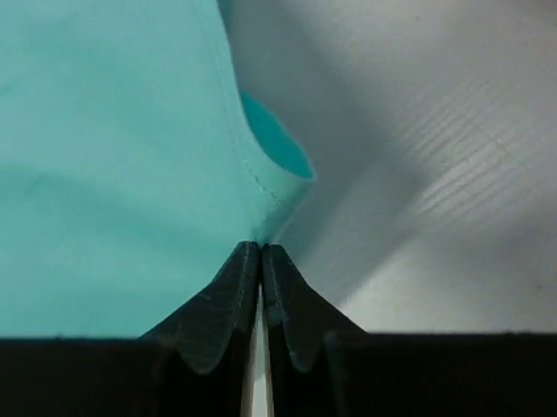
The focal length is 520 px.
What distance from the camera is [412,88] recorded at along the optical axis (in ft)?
0.651

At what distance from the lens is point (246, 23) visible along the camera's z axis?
231 millimetres

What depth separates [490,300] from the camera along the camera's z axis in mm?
191

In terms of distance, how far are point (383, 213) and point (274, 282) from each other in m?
0.108

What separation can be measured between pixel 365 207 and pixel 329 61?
0.062 m

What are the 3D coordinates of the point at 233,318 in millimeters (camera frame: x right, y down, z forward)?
(-8, 19, 91)

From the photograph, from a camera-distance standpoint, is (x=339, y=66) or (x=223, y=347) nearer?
(x=223, y=347)

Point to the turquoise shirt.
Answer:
(28, 119)

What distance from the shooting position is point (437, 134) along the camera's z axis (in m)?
0.195

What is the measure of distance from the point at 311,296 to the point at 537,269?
4.60 inches

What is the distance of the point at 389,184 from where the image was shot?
205 mm

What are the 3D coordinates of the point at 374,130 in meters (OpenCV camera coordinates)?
(0.038, -0.031, 0.207)

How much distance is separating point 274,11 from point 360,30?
0.137 feet

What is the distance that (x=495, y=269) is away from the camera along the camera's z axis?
190 mm

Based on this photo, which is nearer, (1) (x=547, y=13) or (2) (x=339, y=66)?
(1) (x=547, y=13)

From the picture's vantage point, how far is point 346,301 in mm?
218

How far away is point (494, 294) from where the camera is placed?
19.1 cm

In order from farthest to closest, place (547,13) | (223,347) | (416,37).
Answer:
(416,37)
(547,13)
(223,347)
